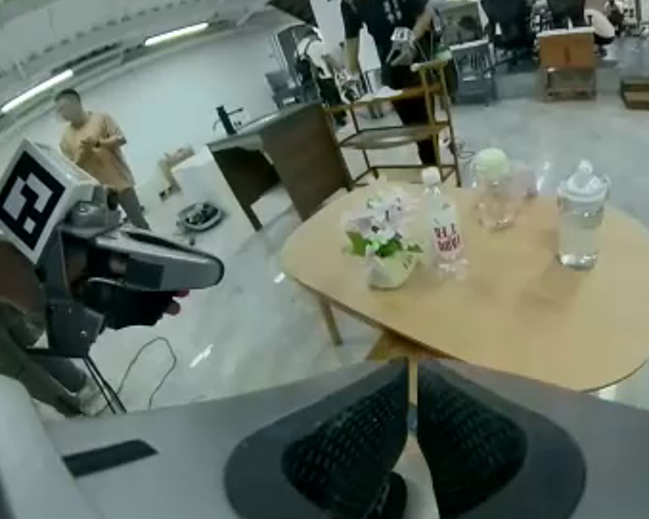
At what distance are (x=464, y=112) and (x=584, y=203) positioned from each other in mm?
3183

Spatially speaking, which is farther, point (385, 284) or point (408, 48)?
point (408, 48)

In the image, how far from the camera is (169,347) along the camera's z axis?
1.622 metres

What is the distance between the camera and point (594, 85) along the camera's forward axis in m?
1.702

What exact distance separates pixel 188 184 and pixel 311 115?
2.409 m

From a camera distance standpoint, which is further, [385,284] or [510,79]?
[510,79]

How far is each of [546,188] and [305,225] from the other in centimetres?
129.3

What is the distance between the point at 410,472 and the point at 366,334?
1.714 feet

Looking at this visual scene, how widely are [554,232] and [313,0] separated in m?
5.130

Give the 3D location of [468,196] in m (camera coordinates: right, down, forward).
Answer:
(0.395, -0.175, 0.723)

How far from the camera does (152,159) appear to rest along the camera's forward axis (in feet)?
17.458

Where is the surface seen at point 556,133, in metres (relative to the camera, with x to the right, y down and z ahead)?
(1.740, -0.968, 1.604)

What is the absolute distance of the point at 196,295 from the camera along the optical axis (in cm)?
195.6

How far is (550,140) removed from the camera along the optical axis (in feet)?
5.085

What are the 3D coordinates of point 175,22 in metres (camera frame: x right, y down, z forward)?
(-2.731, -3.654, 3.842)

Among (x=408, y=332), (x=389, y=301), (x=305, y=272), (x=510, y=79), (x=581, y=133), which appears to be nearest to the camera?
(x=408, y=332)

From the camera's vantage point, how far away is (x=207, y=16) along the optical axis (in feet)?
13.017

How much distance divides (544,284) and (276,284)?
1402 mm

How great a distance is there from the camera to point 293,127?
1.494 meters

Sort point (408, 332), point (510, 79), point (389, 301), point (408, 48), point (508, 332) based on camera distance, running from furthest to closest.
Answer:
point (510, 79) > point (408, 48) > point (389, 301) > point (408, 332) > point (508, 332)

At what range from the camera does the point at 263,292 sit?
5.419 ft

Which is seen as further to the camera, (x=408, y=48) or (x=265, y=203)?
(x=265, y=203)

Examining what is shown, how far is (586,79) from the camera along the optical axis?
1.720 m
